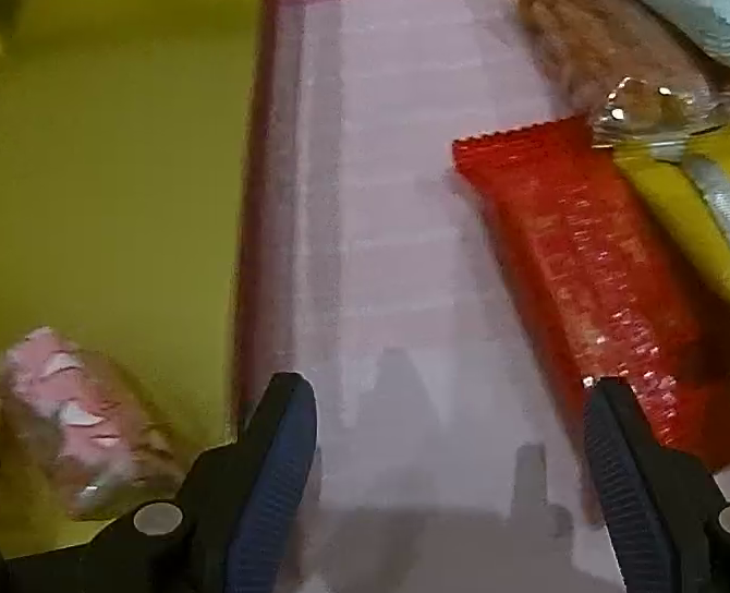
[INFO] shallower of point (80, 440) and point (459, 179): Point (80, 440)
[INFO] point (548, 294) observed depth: 0.166 m
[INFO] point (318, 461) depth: 0.174 m
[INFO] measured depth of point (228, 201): 0.201 m
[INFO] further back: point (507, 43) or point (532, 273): Point (507, 43)
